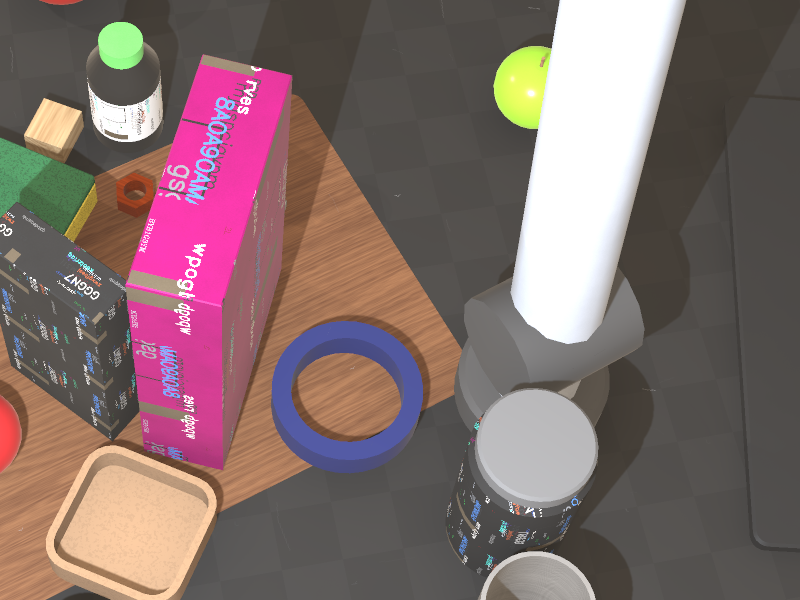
[request] camera to the tray seen at x=131, y=527 distance pls
(in m)
[reply] 1.143
[request] Let me know whether the nut seen at x=132, y=185 is farther from the camera than 2 m. Return a boolean.
[reply] false
[request] What distance separates the tray seen at x=131, y=527 from the box seen at x=210, y=260 in m?
[reply] 0.256
[request] Tell me the distance between the camera and the box seen at x=210, y=260. (in m)
[reply] 0.964
[request] Given point x=25, y=2 and point x=537, y=336, return the one closer to the camera.
[reply] point x=537, y=336
[request] distance camera the block seen at x=54, y=130
(in m)
[reply] 1.251
